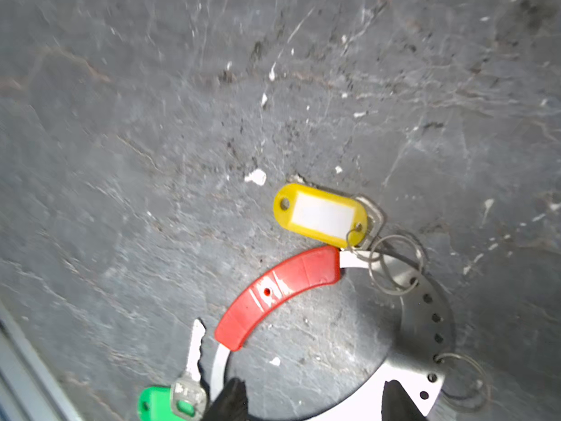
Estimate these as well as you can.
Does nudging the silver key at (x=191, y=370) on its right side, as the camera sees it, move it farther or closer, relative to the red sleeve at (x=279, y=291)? Farther.
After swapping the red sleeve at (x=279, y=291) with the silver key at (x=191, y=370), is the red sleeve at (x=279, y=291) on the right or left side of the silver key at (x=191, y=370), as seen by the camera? Left.
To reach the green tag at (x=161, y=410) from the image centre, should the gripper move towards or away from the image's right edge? Away from.
